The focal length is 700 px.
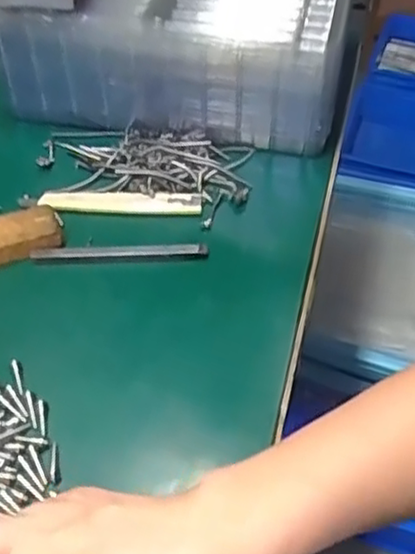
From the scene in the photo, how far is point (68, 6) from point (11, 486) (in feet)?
1.12

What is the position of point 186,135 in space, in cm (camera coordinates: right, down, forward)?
(-1.7, -11.6, 56.8)

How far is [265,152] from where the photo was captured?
57.0 centimetres

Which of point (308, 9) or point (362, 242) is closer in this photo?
point (308, 9)

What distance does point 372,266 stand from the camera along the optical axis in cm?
85.4

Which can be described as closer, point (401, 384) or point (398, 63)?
point (401, 384)

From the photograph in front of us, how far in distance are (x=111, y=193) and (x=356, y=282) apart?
0.41 m

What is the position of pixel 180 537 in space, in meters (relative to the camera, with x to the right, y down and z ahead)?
(-0.012, 0.113, 0.307)

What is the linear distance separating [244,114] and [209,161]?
1.81 inches

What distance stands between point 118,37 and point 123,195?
11.6 cm

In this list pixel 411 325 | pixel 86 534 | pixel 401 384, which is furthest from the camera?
pixel 411 325

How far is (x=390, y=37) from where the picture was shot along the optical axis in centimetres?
169.0

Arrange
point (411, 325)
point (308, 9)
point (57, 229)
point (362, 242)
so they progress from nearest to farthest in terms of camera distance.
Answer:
1. point (57, 229)
2. point (308, 9)
3. point (411, 325)
4. point (362, 242)

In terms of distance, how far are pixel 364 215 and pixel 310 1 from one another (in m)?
0.42

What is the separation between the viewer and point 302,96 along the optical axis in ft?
1.68

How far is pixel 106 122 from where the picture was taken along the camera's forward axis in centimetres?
58.3

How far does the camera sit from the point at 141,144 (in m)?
0.55

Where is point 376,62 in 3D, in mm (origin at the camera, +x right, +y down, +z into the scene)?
(428, -545, 1763)

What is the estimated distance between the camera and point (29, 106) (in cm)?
57.9

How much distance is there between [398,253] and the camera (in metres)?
0.88

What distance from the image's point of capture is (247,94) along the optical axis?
53.1 centimetres

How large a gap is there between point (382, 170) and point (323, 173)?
32.60 inches

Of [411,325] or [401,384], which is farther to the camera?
[411,325]
